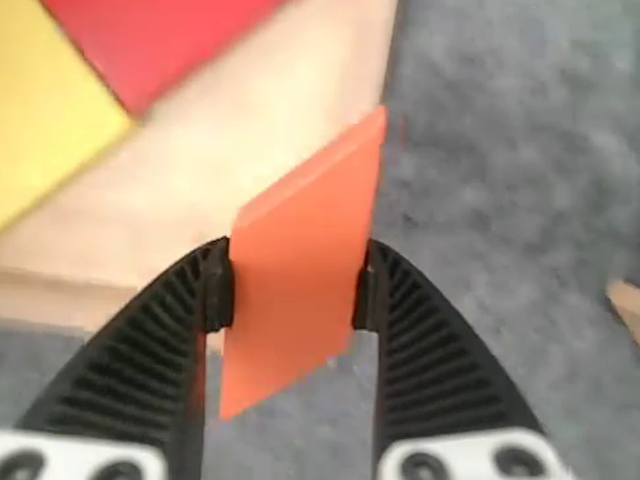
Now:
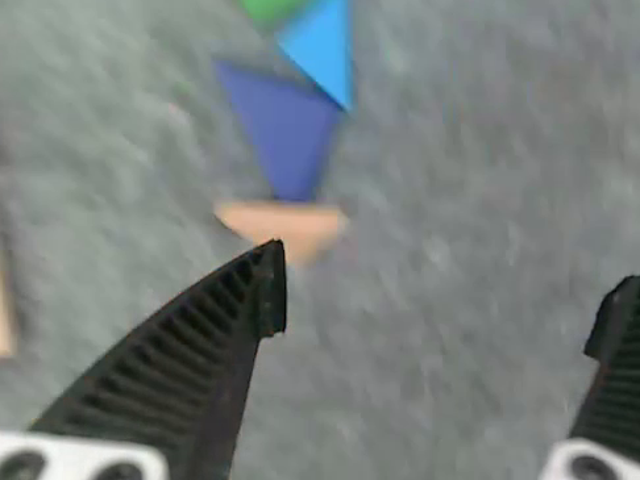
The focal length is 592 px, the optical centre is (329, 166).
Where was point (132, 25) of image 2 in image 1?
[611, 34]
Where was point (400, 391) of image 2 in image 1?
out of view
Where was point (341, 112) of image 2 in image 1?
out of view
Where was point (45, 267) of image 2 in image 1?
hidden
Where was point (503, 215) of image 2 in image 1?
out of view
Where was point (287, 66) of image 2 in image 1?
out of view
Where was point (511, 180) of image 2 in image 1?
out of view
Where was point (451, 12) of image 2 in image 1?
out of view
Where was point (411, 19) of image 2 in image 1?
out of view
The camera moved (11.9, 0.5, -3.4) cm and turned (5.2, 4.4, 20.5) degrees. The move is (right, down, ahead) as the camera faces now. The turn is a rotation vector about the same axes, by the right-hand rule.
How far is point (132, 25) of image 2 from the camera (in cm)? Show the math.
Same point in image 1: (611, 34)
Lens distortion: small
Without the rotation = (611, 34) rotated by (-5.2, -4.4, -20.5) degrees = (502, 14)
Disparity in x = 502 − 132 = 370 px
Pixels from centre = 502 − 329 = 173 px
Depth = (focal length × move right − pixels from centre × move ahead) ÷ disparity = (592 × 11.9 − 173 × (-3.4)) ÷ 370 = (7044.8 − (-588.2)) ÷ 370 = 7633 ÷ 370 = 20.6 cm
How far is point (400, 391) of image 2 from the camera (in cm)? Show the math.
Same point in image 1: out of view, so can't triangulate
Depth by eye ≈ 23.1 cm
